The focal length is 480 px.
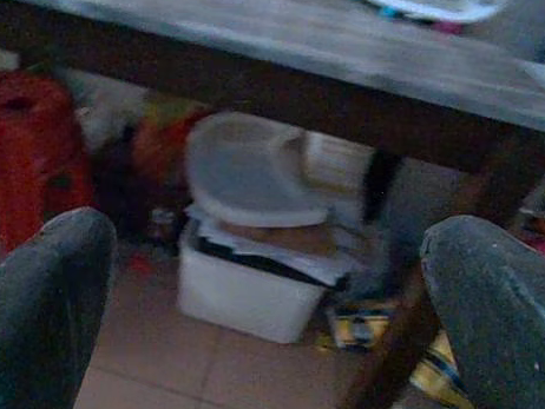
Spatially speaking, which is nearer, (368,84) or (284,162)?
(368,84)

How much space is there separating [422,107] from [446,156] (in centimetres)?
7.0

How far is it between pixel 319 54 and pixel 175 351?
27.51 inches

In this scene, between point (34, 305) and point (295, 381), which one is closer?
point (34, 305)

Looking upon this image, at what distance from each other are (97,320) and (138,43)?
0.497 m

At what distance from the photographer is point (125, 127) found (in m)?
1.130

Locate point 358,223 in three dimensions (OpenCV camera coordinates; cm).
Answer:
(17.8, 3.9, 103.5)

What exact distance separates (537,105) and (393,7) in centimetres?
36.5

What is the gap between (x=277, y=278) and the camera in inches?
36.63

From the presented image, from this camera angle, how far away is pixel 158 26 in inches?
19.90

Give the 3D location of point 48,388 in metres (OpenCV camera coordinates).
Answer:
(-0.033, 0.027, 0.067)

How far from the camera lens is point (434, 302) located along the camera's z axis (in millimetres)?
101

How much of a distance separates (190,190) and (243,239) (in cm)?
16.3

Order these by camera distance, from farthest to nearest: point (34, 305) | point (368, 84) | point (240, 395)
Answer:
point (240, 395) → point (368, 84) → point (34, 305)

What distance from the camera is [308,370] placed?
1.016 m

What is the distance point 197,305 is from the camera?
40.47 inches

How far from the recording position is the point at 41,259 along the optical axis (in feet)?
0.232

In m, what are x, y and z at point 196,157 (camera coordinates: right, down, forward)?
(-0.170, -0.105, 1.052)

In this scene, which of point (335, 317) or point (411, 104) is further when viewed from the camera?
point (335, 317)

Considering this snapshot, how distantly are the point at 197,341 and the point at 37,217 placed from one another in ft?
1.407

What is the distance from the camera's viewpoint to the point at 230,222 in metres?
0.936

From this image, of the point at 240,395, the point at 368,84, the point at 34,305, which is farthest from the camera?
the point at 240,395

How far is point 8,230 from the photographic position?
2.503 ft
